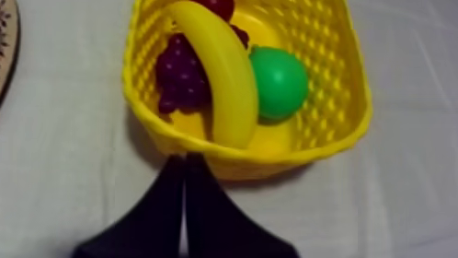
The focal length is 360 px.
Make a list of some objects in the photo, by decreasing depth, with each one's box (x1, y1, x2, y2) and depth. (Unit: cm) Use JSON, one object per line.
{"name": "green toy fruit", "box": [249, 47, 309, 120], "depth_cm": 29.1}
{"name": "yellow toy banana", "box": [168, 1, 258, 148], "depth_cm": 26.8}

